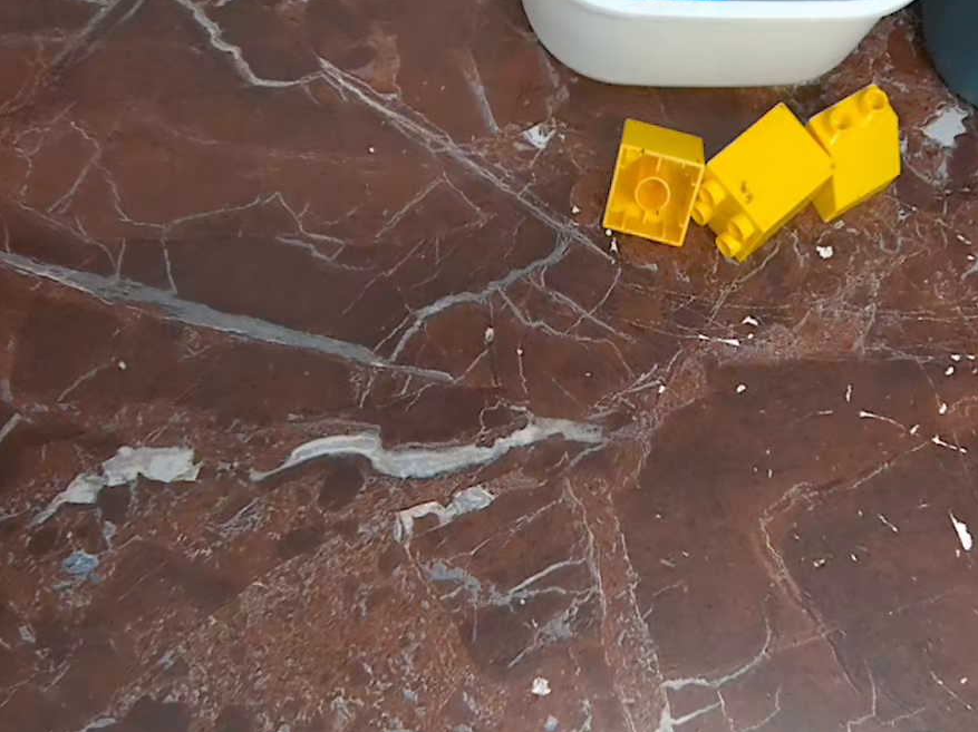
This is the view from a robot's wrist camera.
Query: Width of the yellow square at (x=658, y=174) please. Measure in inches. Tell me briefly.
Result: About 1.2 in, judging by the image.
